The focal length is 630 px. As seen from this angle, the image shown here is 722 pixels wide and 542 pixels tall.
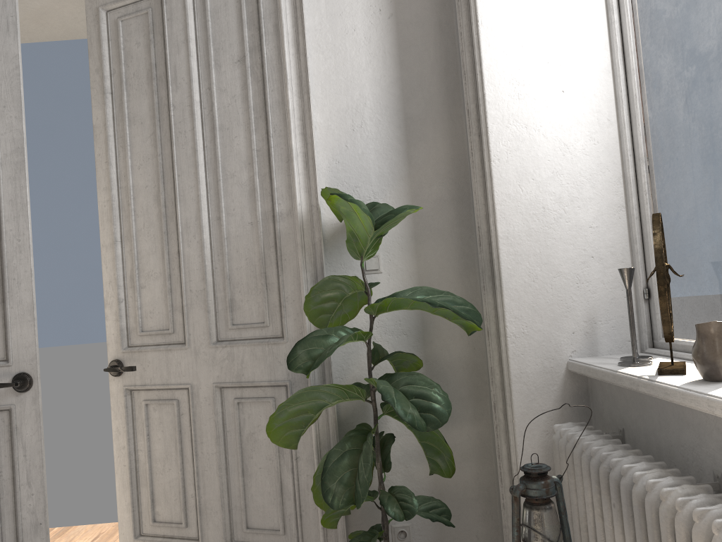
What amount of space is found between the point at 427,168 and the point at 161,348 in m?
1.40

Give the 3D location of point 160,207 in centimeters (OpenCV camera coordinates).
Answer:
(-91, -31, 282)

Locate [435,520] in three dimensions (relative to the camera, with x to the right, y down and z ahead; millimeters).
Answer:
(245, 802, 2057)

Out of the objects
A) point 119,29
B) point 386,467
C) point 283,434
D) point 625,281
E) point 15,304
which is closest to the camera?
point 625,281

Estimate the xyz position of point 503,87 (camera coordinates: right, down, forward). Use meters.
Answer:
(0.50, -0.66, 2.19)

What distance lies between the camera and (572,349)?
2.15 m

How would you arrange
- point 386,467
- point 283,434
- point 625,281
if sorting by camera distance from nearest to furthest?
1. point 625,281
2. point 386,467
3. point 283,434

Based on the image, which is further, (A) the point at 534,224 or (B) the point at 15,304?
(B) the point at 15,304

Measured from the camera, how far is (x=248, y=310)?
264 cm

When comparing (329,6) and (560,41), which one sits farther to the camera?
(329,6)

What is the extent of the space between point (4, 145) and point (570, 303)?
2.29 m

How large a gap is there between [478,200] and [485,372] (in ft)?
2.32

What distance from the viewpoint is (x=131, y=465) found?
2849 mm

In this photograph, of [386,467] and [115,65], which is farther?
[115,65]

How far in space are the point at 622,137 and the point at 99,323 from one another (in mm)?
43833

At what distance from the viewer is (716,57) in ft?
5.51

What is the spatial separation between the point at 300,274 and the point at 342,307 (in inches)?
9.7

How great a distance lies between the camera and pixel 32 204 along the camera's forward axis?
39.6 m

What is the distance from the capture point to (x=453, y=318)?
6.76 ft

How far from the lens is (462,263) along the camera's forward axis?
99.5 inches

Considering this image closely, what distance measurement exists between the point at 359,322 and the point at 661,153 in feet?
4.06

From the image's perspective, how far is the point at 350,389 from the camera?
2.15 meters

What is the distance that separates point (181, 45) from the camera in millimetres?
2759
